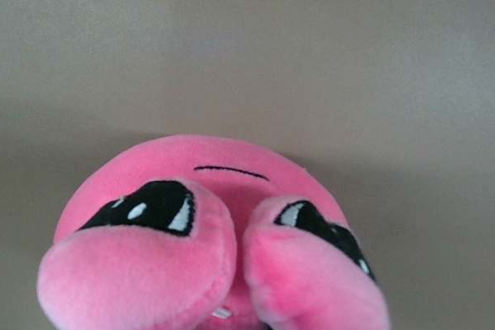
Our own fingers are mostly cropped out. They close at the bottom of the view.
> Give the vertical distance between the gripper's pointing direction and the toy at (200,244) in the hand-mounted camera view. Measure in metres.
0.056 meters up
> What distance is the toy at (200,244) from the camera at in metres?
0.085 meters
